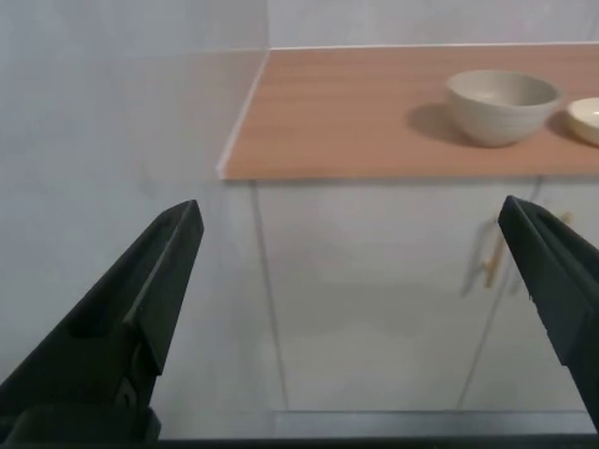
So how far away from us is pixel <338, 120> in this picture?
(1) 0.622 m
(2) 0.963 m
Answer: 1
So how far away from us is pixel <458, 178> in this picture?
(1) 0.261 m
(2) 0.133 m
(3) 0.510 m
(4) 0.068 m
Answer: 3
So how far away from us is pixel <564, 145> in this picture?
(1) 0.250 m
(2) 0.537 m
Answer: 2
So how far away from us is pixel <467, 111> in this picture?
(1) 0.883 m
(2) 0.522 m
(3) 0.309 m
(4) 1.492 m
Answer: 2
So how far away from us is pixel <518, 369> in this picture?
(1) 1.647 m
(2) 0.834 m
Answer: 2
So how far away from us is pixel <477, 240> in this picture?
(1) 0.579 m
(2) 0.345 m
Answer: 1
